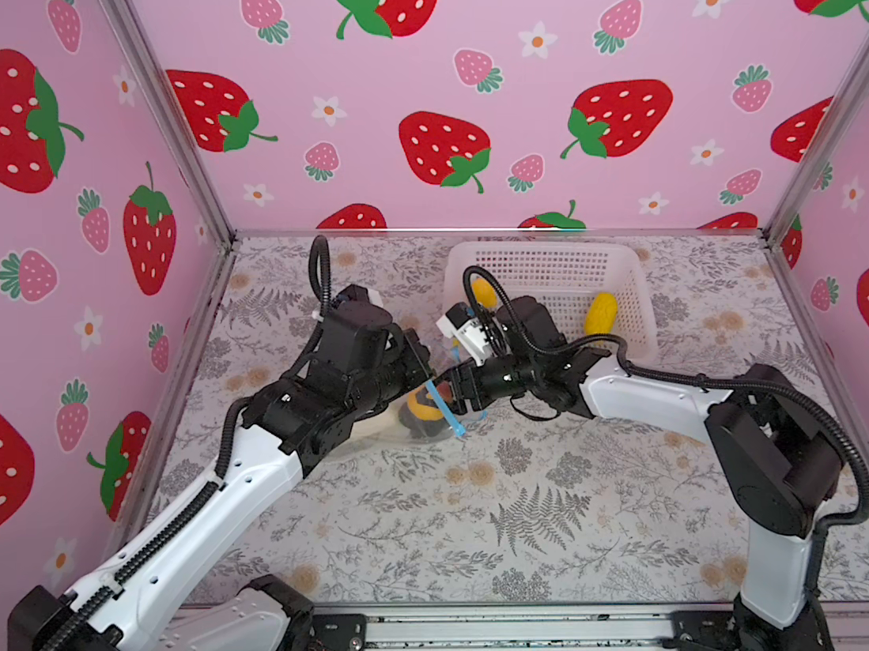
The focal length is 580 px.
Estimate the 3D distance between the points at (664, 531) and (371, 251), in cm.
75.4
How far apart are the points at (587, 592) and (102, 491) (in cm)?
72.5
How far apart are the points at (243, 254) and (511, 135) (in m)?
0.605
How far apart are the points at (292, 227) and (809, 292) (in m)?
1.094
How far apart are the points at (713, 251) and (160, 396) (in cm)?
111.8
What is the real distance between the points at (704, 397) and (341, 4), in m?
0.786
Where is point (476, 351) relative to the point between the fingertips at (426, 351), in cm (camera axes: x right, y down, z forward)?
6.8, 0.2, 2.0
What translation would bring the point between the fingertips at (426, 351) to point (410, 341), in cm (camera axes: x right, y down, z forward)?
-1.0, -2.4, -10.9
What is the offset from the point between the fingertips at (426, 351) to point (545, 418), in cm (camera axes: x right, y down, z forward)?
16.2, 9.2, 0.8
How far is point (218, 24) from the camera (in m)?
0.934
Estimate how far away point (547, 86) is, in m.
1.022
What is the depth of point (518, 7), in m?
0.921
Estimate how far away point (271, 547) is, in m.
0.839
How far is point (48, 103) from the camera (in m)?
0.763
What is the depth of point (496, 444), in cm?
93.7
